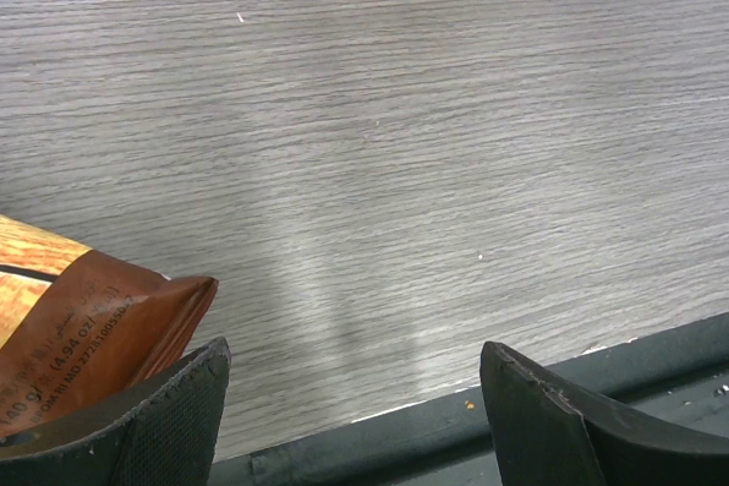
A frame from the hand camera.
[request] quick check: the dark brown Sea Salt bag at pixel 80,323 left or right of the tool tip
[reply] Horizontally, the dark brown Sea Salt bag at pixel 80,323 is offset from the gripper to the left.
